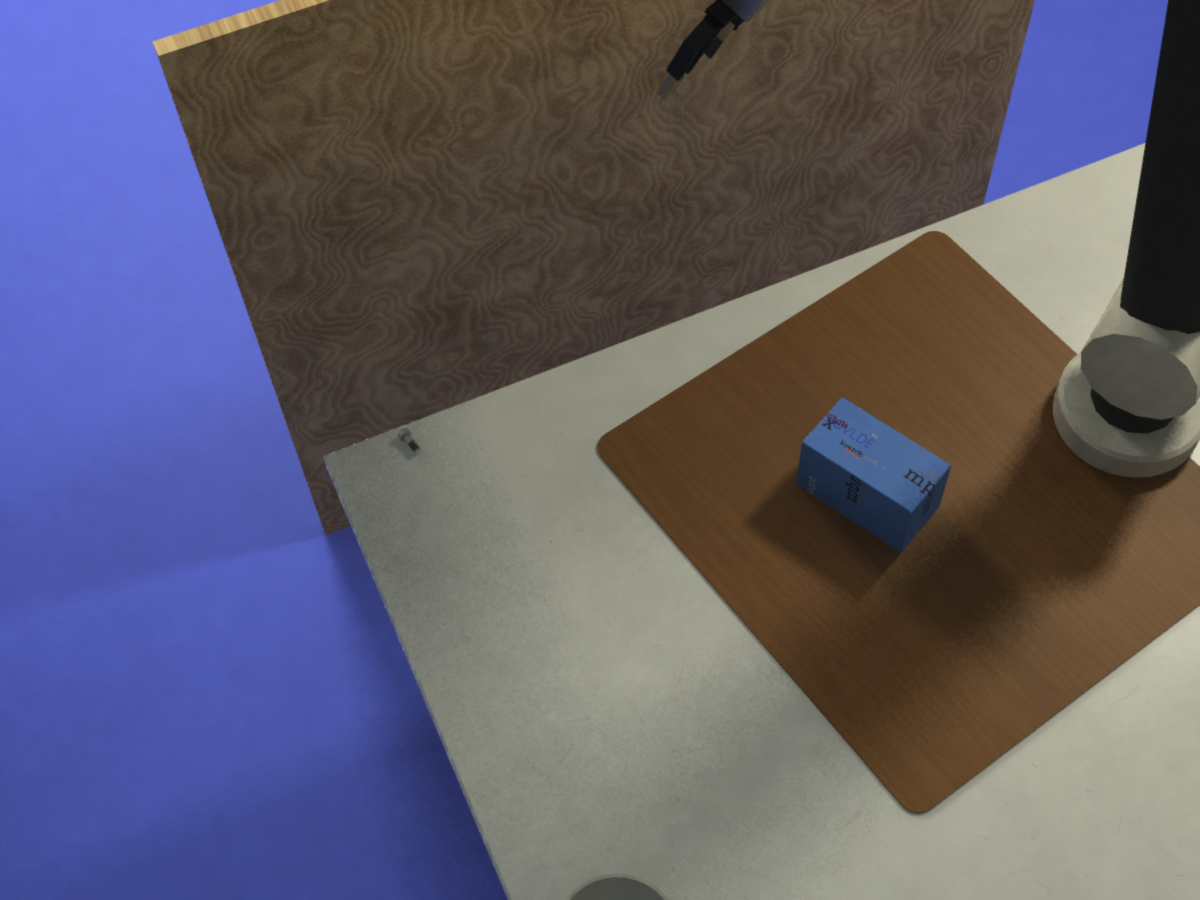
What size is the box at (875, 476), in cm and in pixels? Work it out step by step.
Physical span ≈ 13.3 cm
Opposite edges: (810, 433), (932, 513)
Span in the image = √((932 − 810)² + (513 − 433)²) = 146 px
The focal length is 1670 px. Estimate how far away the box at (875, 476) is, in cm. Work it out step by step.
Distance from the camera = focal length × physical span / span in the image = 1670 × 13.3 / 146 = 152.1 cm
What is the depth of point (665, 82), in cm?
153.6
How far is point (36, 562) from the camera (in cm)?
225.9
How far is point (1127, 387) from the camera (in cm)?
148.2
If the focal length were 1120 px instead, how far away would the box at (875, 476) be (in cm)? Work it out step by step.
Distance from the camera = focal length × physical span / span in the image = 1120 × 13.3 / 146 = 102.0 cm
